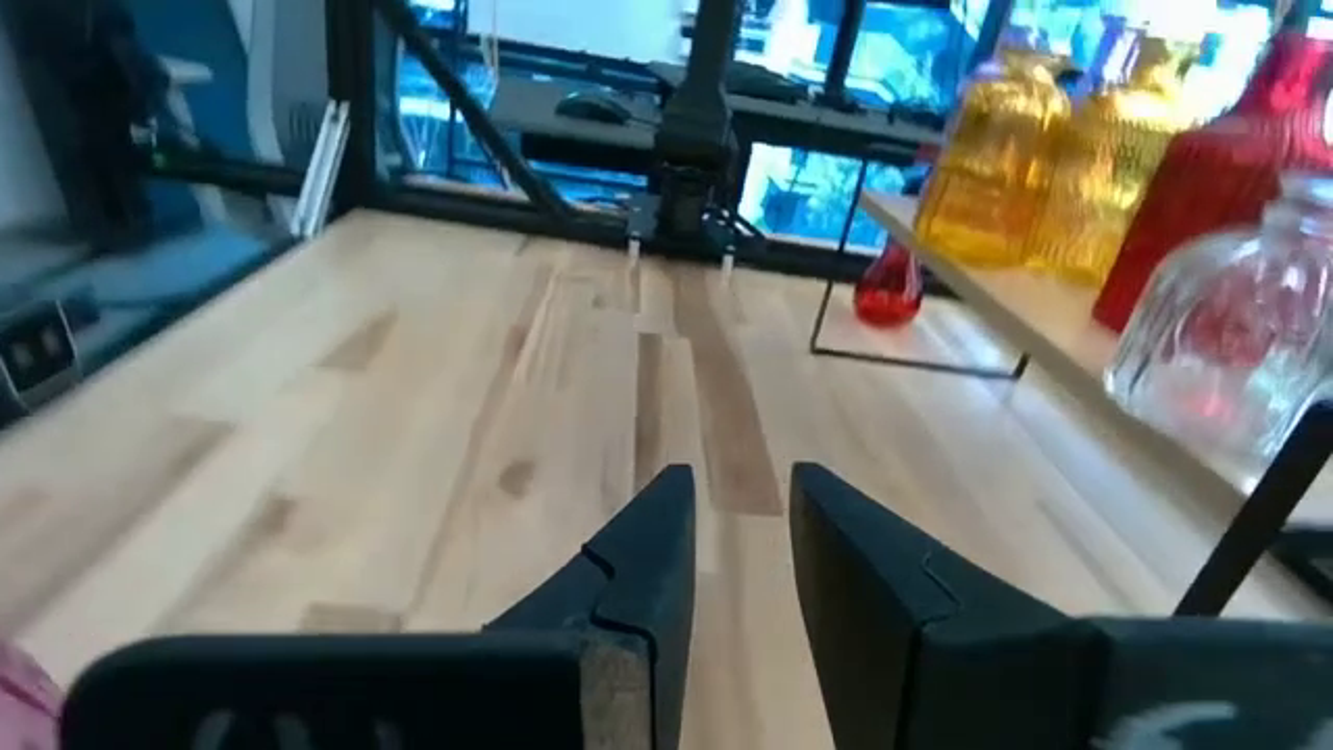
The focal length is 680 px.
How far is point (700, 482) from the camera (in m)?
0.40
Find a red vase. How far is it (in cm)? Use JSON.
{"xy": [886, 298], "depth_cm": 68.7}
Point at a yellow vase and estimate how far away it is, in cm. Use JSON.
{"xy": [1127, 121], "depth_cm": 35.1}
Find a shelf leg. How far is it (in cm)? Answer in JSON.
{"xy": [1252, 534], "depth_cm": 18.3}
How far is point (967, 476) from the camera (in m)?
0.47
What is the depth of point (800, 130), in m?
1.13
